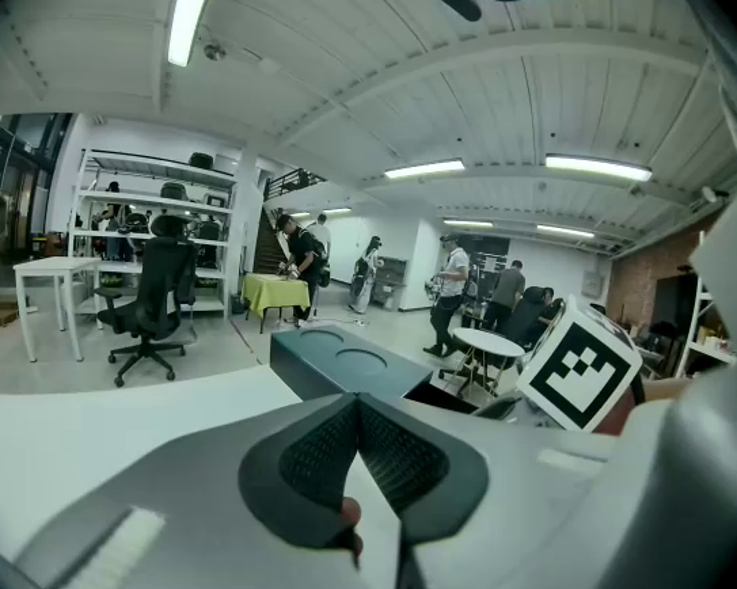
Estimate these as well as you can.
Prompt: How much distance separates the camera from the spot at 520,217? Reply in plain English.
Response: In camera coordinates, the spot at 520,217 has a depth of 3917 mm.

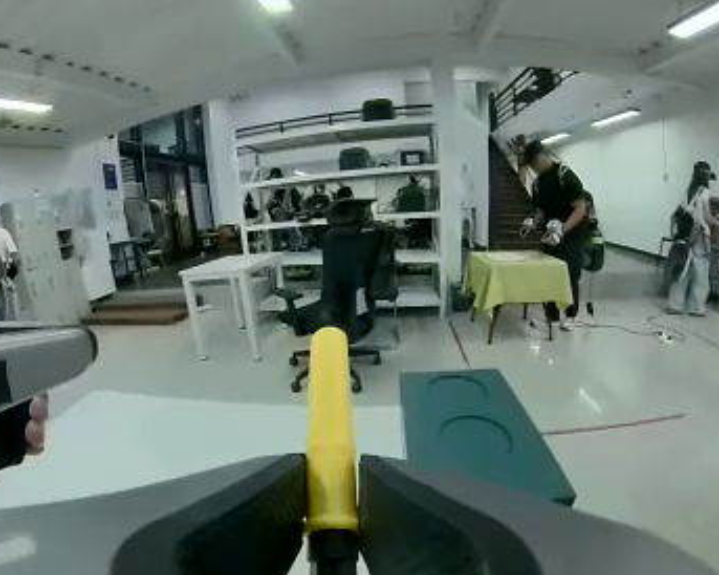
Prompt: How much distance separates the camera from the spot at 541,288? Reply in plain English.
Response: In camera coordinates, the spot at 541,288 has a depth of 2218 mm.

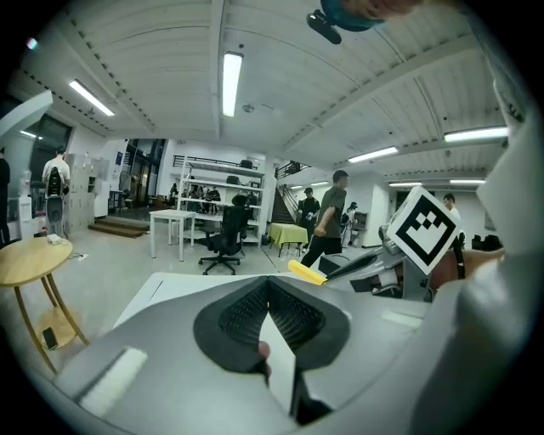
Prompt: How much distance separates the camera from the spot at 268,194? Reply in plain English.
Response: In camera coordinates, the spot at 268,194 has a depth of 3463 mm.

